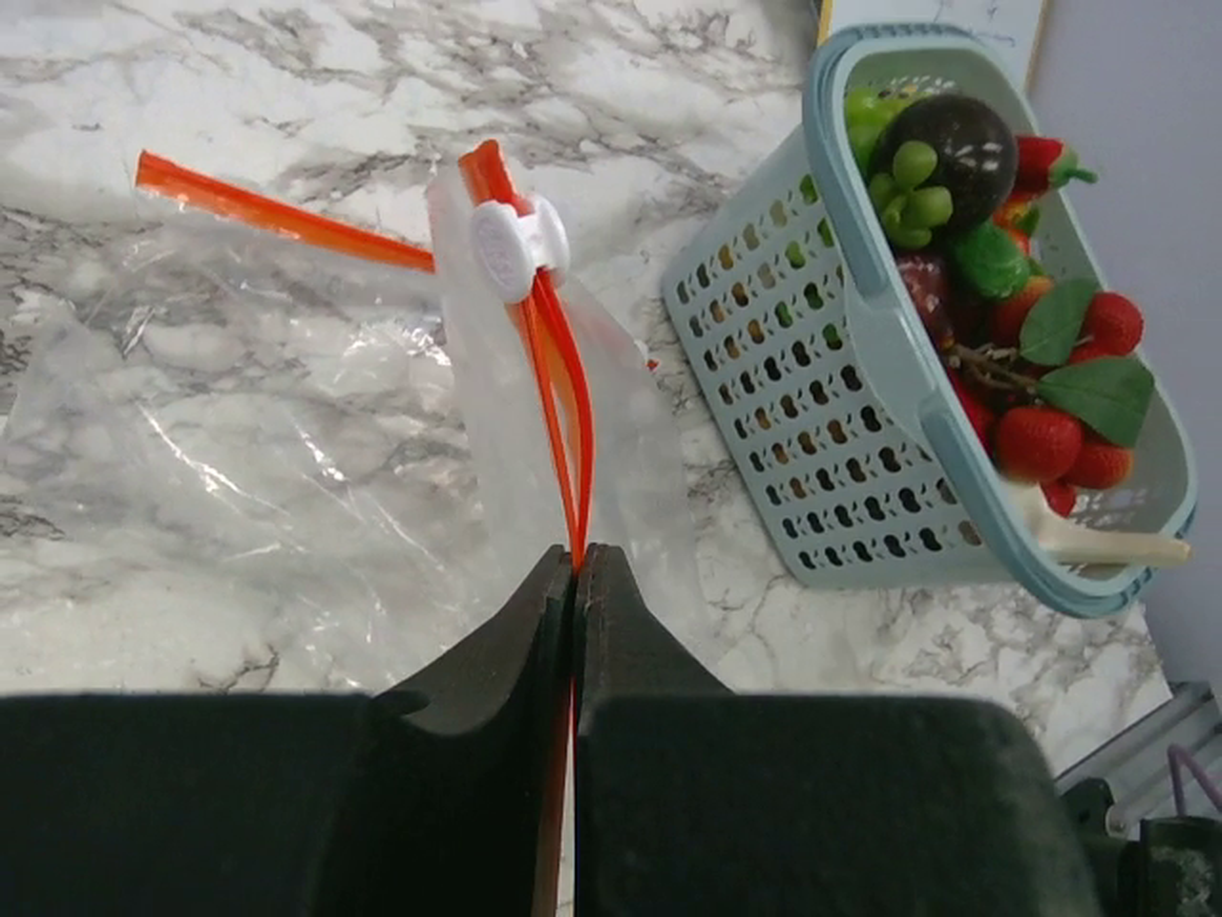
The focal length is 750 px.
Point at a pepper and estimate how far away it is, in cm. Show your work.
Location: (1051, 167)
Opposite edges: (1055, 189), (1057, 141)
Size in pixels = sqrt((1057 - 1055)**2 + (189 - 141)**2) = 48 px
True size ~ 2.3 cm
Depth = focal length * true size / size in pixels = 750 * 2.3 / 48 = 35.9 cm
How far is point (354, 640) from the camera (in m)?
0.333
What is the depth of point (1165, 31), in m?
0.647
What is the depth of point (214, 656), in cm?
30.4
